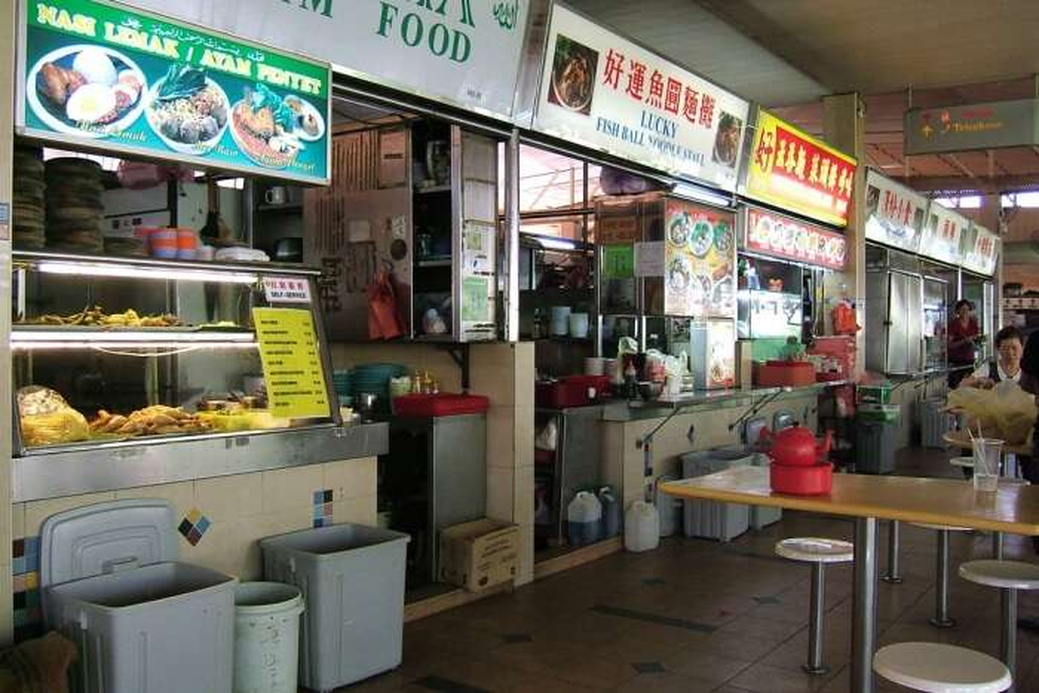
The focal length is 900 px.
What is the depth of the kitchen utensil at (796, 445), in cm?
335.4
